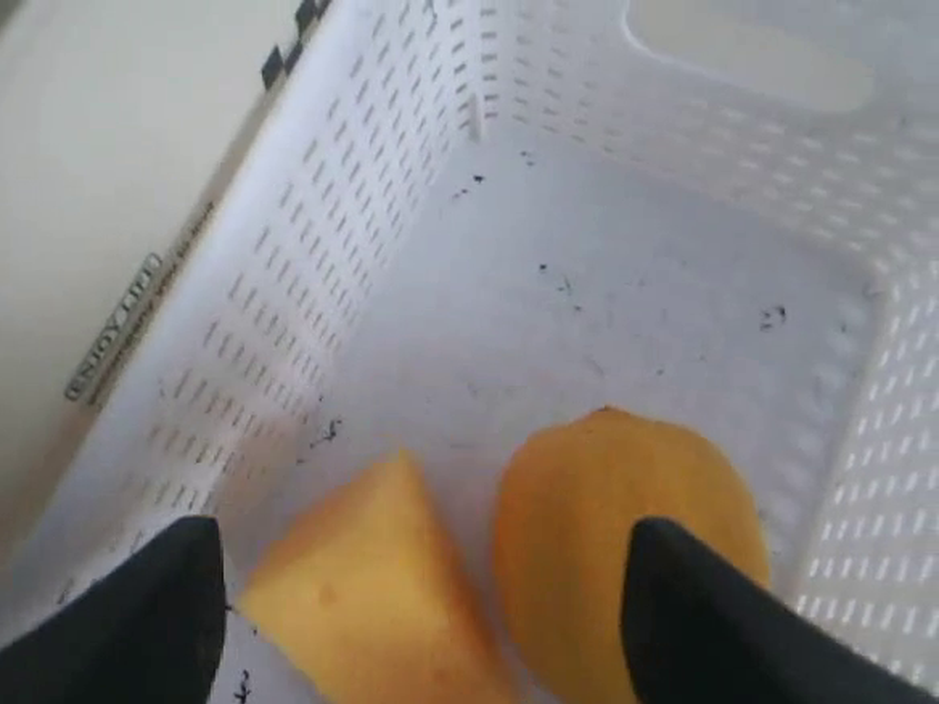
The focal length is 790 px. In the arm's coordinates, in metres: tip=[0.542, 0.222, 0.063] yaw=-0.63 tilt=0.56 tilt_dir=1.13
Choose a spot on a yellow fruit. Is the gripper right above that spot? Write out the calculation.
Yellow fruit: pixel (362, 593)
Spot straight below the gripper: (443, 547)
Offset right in the picture ≈ -0.016 m
Offset up in the picture ≈ -0.009 m
Picture right, in the arm's axes = (cos(yaw), sin(yaw)) = (cos(-0.63), sin(-0.63)) = (0.808, -0.589)
Picture up, in the arm's axes = (-sin(yaw), cos(yaw)) = (0.589, 0.808)
Move = offset right × picture right + offset up × picture up = -0.016 × (0.808, -0.589) + (-0.009) × (0.589, 0.808) = (-0.018, 0.002) m
Target = tip + move = (0.542, 0.222) + (-0.018, 0.002) = (0.524, 0.224) m
Distance to move = √((-0.018)² + 0.002²) = 0.018 m
Lined up (within 0.02 m)? 0.018 < 0.02, so yes
